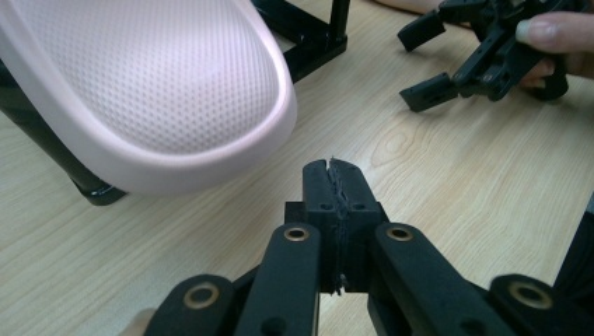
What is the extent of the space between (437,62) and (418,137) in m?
0.110

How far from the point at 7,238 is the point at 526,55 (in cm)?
36.3

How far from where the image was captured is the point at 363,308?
6.85 inches

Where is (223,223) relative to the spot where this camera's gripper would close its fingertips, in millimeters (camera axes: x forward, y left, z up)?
(87, 58, -29)

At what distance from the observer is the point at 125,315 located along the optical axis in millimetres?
168

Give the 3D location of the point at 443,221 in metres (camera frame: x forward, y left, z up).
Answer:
(0.206, -0.099, -0.036)

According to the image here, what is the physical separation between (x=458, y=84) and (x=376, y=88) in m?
0.075

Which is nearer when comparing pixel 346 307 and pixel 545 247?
pixel 346 307

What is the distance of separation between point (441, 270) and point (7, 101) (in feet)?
0.575

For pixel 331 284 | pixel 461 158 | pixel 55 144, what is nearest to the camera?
pixel 331 284

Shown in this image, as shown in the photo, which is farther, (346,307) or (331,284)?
(346,307)

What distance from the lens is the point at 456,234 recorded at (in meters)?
0.201

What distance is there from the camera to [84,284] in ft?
0.578

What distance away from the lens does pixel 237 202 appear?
210mm

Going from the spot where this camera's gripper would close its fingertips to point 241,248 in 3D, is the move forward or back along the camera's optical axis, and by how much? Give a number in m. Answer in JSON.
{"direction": "forward", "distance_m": 0.078}

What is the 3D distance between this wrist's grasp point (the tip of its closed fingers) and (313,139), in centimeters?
13.4

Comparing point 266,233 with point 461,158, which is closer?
point 266,233

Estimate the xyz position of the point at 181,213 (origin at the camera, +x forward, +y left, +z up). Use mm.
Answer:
(204, 78, -30)

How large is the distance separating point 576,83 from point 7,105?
43.1cm

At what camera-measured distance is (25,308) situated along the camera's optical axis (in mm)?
168

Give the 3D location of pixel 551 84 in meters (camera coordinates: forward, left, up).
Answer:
(0.258, -0.217, 0.072)

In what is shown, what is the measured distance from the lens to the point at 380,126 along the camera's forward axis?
0.254 metres

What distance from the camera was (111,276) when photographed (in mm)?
179

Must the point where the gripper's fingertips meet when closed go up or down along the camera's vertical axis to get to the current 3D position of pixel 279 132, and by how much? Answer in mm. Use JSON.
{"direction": "up", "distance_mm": 21}

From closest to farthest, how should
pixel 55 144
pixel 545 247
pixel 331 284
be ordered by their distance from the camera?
pixel 331 284, pixel 55 144, pixel 545 247

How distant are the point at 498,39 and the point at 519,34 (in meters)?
0.014

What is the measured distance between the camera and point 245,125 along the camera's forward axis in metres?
0.105
